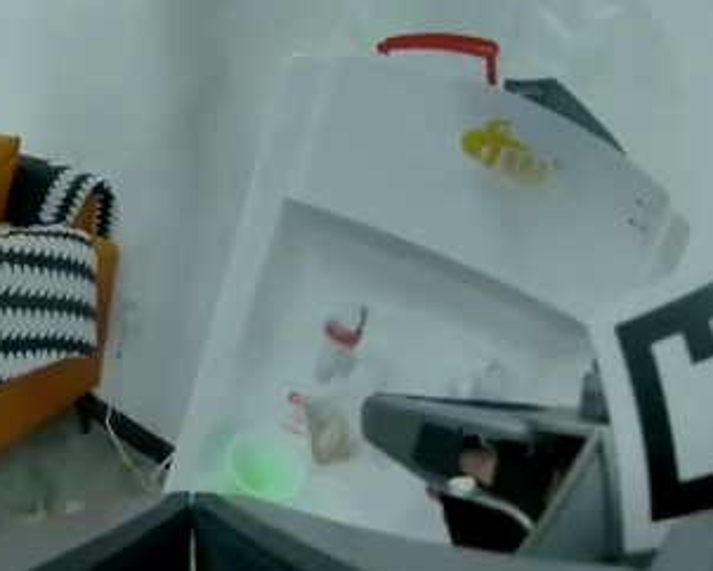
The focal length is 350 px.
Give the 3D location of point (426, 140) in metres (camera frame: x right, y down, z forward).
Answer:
(0.045, -0.086, 0.223)

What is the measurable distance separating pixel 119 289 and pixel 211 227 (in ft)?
0.860

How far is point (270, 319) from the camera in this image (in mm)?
286

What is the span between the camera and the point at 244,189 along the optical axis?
0.565 metres

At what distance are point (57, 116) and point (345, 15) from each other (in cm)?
61.3

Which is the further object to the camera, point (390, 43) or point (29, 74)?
point (29, 74)

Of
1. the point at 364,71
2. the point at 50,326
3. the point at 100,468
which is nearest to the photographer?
the point at 364,71

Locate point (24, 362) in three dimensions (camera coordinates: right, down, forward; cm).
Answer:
(-47.5, 11.1, 35.8)

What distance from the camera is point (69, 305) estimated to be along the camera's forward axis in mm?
439

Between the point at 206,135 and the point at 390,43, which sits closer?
the point at 390,43

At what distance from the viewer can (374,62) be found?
21.1 centimetres

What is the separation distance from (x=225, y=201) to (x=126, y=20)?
1.386 feet

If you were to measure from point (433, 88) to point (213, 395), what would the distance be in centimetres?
27.8

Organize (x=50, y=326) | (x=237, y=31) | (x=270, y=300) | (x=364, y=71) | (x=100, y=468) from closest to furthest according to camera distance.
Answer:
(x=364, y=71), (x=270, y=300), (x=50, y=326), (x=237, y=31), (x=100, y=468)

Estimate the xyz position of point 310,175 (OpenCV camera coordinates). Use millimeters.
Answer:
(-27, -73, 236)

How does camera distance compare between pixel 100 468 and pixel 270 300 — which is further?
pixel 100 468

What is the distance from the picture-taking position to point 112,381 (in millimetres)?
674

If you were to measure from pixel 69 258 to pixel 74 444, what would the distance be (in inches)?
20.40

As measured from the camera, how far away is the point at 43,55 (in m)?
0.513

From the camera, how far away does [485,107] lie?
21.3cm

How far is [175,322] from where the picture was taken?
626mm

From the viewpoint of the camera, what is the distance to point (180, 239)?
0.591m

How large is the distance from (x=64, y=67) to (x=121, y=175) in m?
0.301
